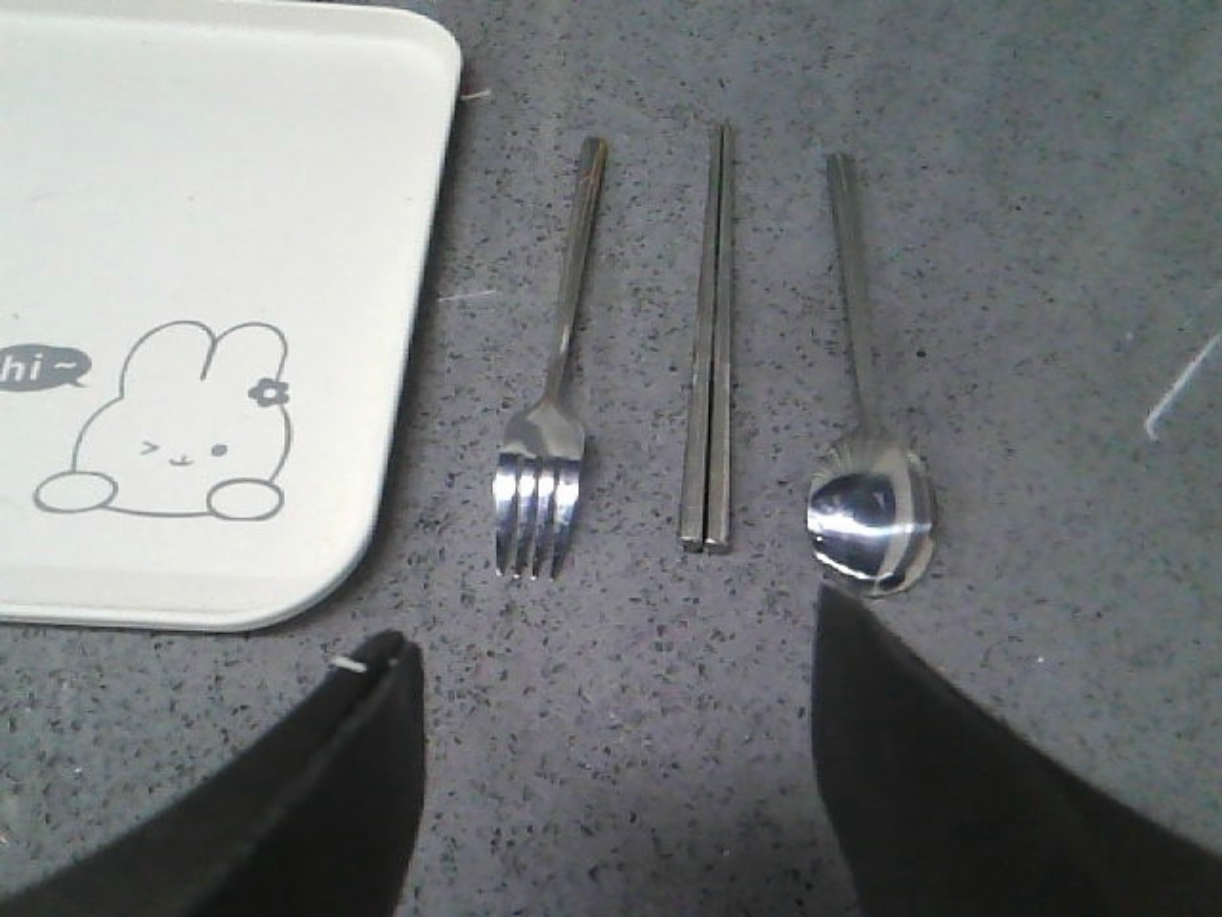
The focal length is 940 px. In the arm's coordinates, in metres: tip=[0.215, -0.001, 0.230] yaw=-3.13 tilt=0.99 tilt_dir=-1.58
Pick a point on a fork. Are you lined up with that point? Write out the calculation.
Fork: at (537, 478)
Where the gripper would land if it went straight down: (620, 892)
Offset right in the picture ≈ -0.022 m
Offset up in the picture ≈ 0.107 m
Picture right, in the arm's axes = (cos(yaw), sin(yaw)) = (cos(-3.13), sin(-3.13)) = (-1.000, -0.012)
Picture up, in the arm's axes = (-sin(yaw), cos(yaw)) = (0.012, -1.000)
Move = offset right × picture right + offset up × picture up = -0.022 × (-1.000, -0.012) + 0.107 × (0.012, -1.000) = (0.023, -0.107) m
Target = tip + move = (0.215, -0.001) + (0.023, -0.107) = (0.238, -0.108) m
Length of the move = √(0.023² + (-0.107)²) = 0.109 m
Lined up (within 0.02 m)? 0.109 ≥ 0.02, so no
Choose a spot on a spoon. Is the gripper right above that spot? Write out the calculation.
Spoon: at (871, 495)
Where the gripper would land if it went straight down: (620, 892)
Offset right in the picture ≈ 0.075 m
Offset up in the picture ≈ 0.103 m
Picture right, in the arm's axes = (cos(yaw), sin(yaw)) = (cos(-3.13), sin(-3.13)) = (-1.000, -0.012)
Picture up, in the arm's axes = (-sin(yaw), cos(yaw)) = (0.012, -1.000)
Move = offset right × picture right + offset up × picture up = 0.075 × (-1.000, -0.012) + 0.103 × (0.012, -1.000) = (-0.074, -0.104) m
Target = tip + move = (0.215, -0.001) + (-0.074, -0.104) = (0.141, -0.105) m
Length of the move = √((-0.074)² + (-0.104)²) = 0.128 m
Lined up (within 0.02 m)? 0.128 ≥ 0.02, so no
